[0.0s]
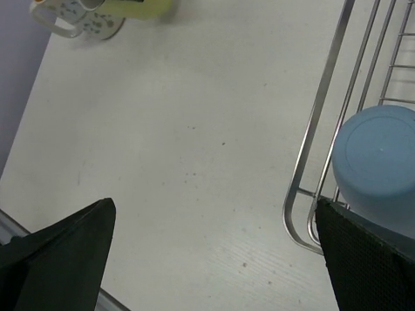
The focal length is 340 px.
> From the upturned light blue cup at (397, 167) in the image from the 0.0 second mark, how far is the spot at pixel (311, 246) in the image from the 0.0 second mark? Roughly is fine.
roughly 16 centimetres
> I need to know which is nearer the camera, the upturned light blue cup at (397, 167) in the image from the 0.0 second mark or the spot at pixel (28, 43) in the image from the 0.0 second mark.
the upturned light blue cup at (397, 167) in the image from the 0.0 second mark
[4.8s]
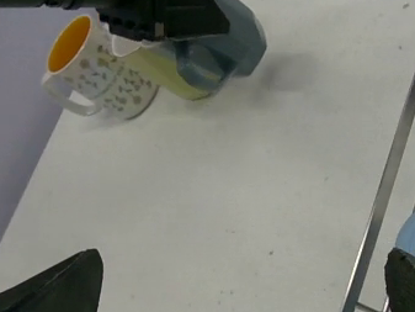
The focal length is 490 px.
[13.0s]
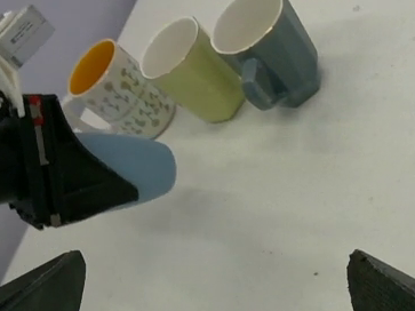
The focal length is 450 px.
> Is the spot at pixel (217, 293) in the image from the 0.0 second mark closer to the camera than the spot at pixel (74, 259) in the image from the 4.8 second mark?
no
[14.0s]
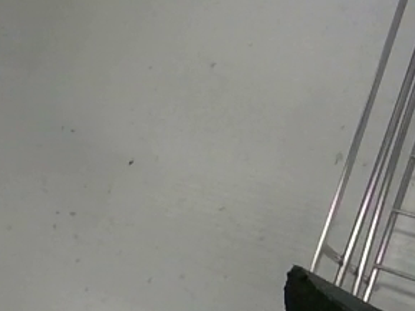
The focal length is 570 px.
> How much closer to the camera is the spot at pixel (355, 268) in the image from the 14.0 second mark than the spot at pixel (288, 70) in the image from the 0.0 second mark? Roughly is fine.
6 centimetres
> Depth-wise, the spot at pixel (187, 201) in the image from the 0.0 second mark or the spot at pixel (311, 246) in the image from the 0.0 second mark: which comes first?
the spot at pixel (311, 246) in the image from the 0.0 second mark
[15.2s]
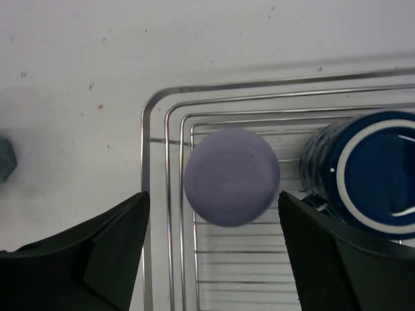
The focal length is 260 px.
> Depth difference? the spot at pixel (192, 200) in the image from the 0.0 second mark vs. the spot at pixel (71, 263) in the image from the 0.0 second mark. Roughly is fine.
roughly 31 centimetres
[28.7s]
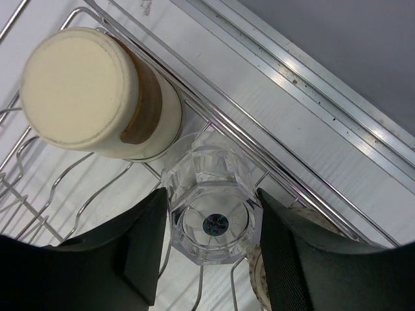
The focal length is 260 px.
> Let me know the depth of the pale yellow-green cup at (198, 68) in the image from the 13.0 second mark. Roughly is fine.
roughly 48 centimetres
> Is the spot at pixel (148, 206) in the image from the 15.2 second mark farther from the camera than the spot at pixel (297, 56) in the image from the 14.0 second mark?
no
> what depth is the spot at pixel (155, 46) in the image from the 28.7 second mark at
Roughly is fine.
roughly 24 centimetres
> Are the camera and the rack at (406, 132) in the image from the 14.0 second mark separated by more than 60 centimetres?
no
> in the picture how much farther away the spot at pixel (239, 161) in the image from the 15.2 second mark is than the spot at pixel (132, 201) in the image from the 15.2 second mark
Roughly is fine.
roughly 3 centimetres
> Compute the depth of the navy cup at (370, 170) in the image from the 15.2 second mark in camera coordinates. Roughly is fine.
roughly 16 centimetres
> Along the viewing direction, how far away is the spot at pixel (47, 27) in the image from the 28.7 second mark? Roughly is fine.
roughly 26 centimetres
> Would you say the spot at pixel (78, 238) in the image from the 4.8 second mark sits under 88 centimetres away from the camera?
yes
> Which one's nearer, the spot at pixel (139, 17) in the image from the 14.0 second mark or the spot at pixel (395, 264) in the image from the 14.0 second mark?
the spot at pixel (395, 264) in the image from the 14.0 second mark
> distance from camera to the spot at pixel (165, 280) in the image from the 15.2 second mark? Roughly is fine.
roughly 30 centimetres
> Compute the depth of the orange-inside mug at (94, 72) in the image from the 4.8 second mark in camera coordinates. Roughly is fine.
roughly 61 centimetres
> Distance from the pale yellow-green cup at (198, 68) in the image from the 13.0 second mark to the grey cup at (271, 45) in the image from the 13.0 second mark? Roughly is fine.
roughly 9 centimetres
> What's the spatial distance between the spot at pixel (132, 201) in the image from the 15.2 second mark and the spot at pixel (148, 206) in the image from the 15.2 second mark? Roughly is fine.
roughly 2 centimetres
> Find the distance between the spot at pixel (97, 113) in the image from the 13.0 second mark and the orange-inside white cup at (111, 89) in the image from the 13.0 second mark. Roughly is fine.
roughly 5 centimetres
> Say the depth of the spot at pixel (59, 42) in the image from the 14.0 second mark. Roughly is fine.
roughly 42 centimetres
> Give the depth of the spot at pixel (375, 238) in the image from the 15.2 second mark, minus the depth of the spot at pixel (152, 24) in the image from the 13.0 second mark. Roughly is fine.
-71 centimetres
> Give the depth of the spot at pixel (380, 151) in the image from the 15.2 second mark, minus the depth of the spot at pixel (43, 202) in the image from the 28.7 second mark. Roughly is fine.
-11 centimetres
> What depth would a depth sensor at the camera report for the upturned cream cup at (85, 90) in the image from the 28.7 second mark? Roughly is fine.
roughly 13 centimetres
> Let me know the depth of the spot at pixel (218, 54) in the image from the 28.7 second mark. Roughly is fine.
roughly 23 centimetres
